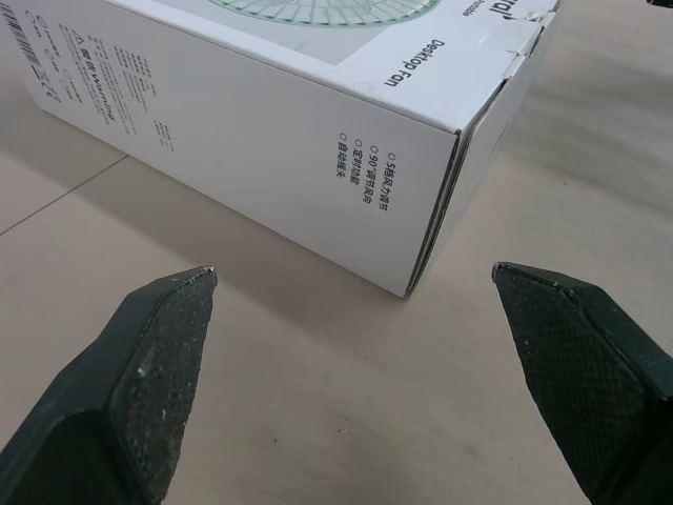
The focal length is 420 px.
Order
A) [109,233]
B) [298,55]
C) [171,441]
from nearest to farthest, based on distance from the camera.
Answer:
[171,441]
[298,55]
[109,233]

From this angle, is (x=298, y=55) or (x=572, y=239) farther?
(x=572, y=239)

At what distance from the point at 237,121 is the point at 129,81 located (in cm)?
6.3

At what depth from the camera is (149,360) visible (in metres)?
0.07

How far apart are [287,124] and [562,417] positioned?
12.5 cm

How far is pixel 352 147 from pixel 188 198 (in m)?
0.12

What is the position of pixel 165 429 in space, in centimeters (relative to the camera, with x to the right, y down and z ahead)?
(-2.9, 3.0, 6.9)

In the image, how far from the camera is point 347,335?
176mm

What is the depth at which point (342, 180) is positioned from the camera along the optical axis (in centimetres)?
15.7

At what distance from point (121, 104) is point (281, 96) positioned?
0.10 metres

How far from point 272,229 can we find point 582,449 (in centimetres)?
16.1

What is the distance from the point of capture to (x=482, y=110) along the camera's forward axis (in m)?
0.13

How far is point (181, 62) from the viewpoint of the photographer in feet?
0.53

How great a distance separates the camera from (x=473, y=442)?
149 millimetres

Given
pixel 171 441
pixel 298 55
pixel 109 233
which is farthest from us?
pixel 109 233

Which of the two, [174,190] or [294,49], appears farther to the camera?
[174,190]

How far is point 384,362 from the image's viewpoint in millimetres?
169

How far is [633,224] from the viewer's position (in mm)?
235

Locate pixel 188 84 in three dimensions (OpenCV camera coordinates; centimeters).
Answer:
(-6.0, -6.8, 16.7)

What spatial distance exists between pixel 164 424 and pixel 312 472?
87 mm

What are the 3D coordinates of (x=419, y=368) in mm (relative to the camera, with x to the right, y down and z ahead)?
(33, 47, 168)

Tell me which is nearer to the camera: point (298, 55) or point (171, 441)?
point (171, 441)

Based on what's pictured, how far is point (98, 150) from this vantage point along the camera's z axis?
0.24m
